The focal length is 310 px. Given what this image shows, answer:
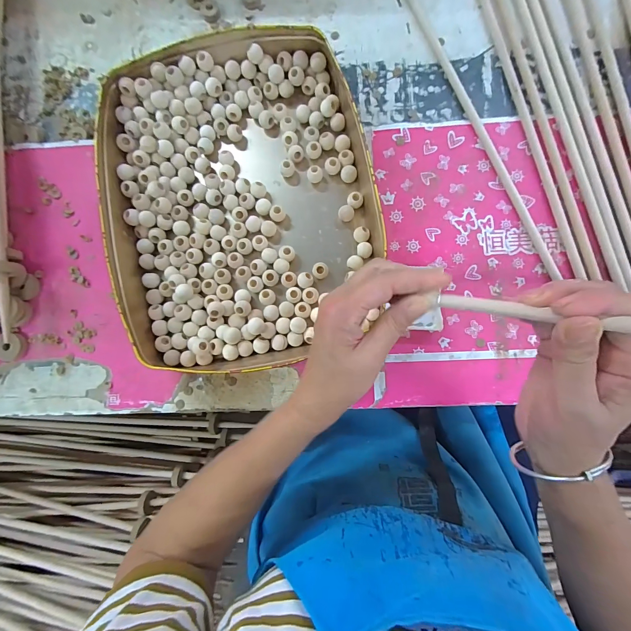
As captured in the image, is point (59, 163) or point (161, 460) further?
point (161, 460)

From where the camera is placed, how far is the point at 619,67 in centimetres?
38.9

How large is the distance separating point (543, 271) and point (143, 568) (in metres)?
0.50

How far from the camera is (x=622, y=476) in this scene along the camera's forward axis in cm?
58.8

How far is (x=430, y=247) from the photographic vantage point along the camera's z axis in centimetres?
38.8

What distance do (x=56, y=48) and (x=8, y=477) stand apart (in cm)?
70.8

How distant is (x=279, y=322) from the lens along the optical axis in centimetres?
36.6

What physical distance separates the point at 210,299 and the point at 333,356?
0.664 ft

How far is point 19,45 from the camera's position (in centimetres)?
42.6

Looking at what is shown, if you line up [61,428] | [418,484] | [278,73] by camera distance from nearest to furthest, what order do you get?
1. [418,484]
2. [278,73]
3. [61,428]

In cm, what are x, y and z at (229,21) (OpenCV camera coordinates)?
(-11.7, -40.0, 42.3)

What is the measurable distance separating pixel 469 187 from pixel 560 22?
249 mm

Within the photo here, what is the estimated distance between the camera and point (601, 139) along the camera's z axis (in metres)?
0.38

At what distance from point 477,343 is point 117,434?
606mm

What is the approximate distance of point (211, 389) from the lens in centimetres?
38.3

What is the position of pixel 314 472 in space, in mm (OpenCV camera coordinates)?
(-1, 208, 412)

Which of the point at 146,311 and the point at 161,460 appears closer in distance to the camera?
the point at 146,311

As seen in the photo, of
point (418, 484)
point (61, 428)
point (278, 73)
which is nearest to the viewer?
point (418, 484)

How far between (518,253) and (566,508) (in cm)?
27.2

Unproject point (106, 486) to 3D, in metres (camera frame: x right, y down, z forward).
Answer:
(-0.378, 0.309, 0.562)

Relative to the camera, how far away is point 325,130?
39.5 centimetres

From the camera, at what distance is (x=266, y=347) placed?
36.8 cm

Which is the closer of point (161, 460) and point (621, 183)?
point (621, 183)
